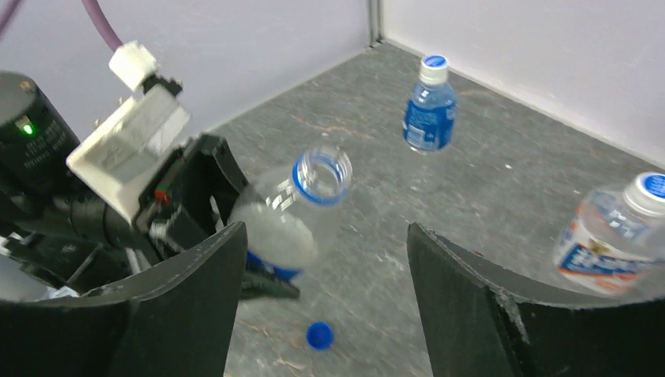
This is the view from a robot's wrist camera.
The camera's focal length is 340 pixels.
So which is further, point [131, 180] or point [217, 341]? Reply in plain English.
Point [131, 180], I'd say.
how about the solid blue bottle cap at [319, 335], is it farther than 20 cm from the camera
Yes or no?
yes
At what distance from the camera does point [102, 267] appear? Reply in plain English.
I'd say 45.3 cm.
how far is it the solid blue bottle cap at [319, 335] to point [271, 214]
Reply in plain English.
~25.7 cm
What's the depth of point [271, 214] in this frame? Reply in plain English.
The camera is 20.8 cm from point [271, 214].
